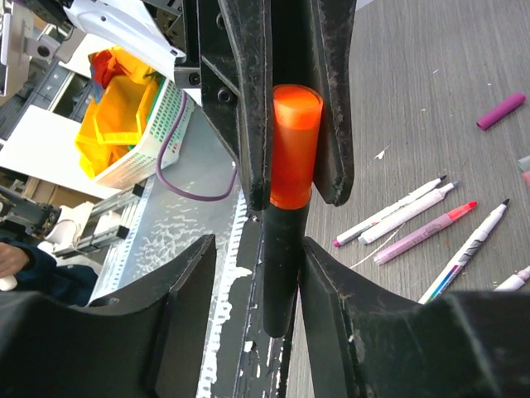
Which is closer to the manipulator's fingertips, the marker at pixel x=429, y=230 or the magenta cap at pixel x=514, y=101? the marker
How far is the orange pen cap at pixel x=299, y=105 from the end effector fingertips? 3.0 inches
